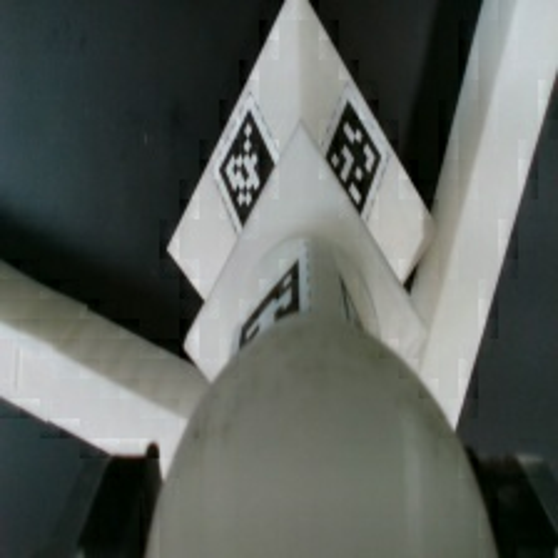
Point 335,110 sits 164 mm from the camera.
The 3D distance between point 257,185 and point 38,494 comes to 163 mm.
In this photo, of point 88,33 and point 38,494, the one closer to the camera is point 88,33.
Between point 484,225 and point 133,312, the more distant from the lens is point 133,312.
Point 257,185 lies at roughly 167 mm from the camera.
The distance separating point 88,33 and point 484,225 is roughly 176 mm.
